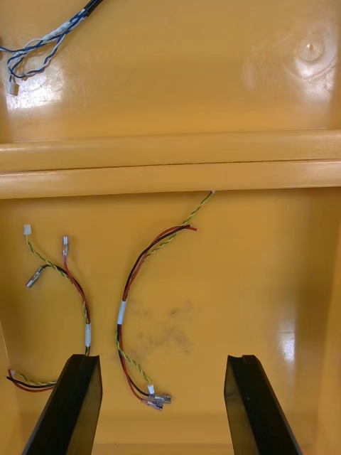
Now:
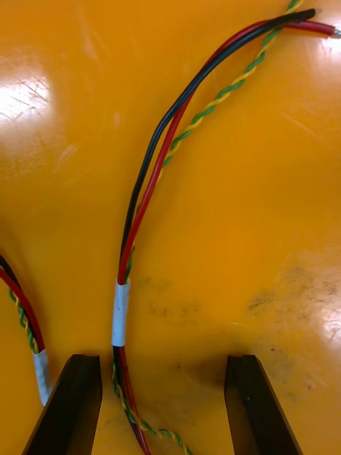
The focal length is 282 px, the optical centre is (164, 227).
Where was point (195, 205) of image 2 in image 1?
[152, 276]
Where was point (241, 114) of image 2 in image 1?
[168, 249]
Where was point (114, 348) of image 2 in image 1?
[117, 325]
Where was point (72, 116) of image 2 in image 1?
[113, 245]
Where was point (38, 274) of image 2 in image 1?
[93, 294]
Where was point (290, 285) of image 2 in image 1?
[185, 307]
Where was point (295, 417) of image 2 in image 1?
[187, 361]
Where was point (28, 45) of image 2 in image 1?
[102, 223]
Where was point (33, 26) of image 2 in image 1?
[104, 218]
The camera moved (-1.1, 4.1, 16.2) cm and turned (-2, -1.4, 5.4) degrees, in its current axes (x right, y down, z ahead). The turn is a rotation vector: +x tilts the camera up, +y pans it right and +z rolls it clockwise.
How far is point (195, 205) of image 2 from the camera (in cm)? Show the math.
In image 1: (152, 276)
Lens distortion: small
Corrected for the turn = (152, 276) rotated by (2, 1.4, -5.4) degrees = (163, 266)
Parallax in y = 266 - 205 = 61 px
Pixels from centre = 266 - 227 = 39 px
Depth = (focal length * move down - pixels from centre * move ahead) / parallax = (282 * 4.1 - 39 * 16.2) / 61 = (1156.2 - 631.8) / 61 = 524.4 / 61 = 8.6 cm
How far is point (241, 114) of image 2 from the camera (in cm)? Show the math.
In image 1: (168, 249)
Lens distortion: small
Corrected for the turn = (168, 249) rotated by (2, 1.4, -5.4) degrees = (176, 238)
Parallax in y = 238 - 114 = 124 px
Pixels from centre = 238 - 227 = 11 px
Depth = (focal length * move down - pixels from centre * move ahead) / parallax = (282 * 4.1 - 11 * 16.2) / 124 = (1156.2 - 178.2) / 124 = 978 / 124 = 7.9 cm
